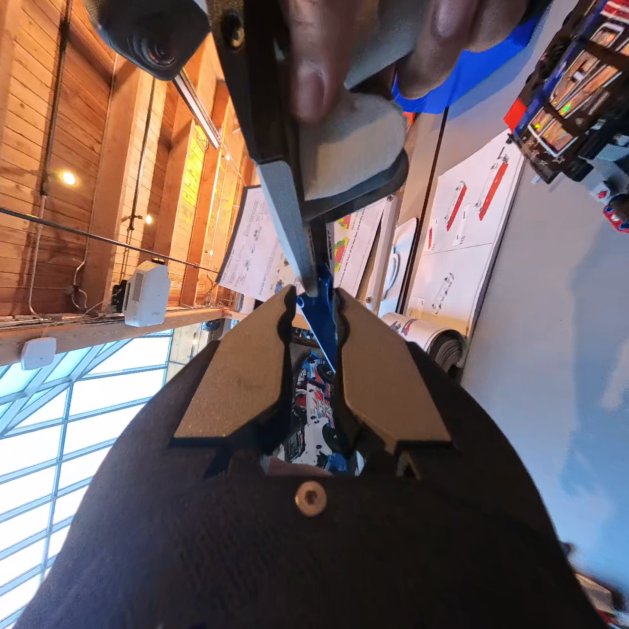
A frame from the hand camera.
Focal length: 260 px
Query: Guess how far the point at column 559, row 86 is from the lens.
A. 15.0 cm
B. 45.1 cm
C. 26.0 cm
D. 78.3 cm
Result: A.
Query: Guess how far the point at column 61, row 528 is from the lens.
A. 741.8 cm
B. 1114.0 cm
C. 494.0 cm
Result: C.
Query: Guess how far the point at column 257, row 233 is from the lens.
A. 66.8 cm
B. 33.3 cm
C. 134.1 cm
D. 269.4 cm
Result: A.
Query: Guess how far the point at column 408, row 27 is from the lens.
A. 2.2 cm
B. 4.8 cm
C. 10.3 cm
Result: C.
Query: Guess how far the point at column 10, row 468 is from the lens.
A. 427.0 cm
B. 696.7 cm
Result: A.
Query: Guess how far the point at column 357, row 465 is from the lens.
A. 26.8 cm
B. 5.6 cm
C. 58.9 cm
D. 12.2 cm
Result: C.
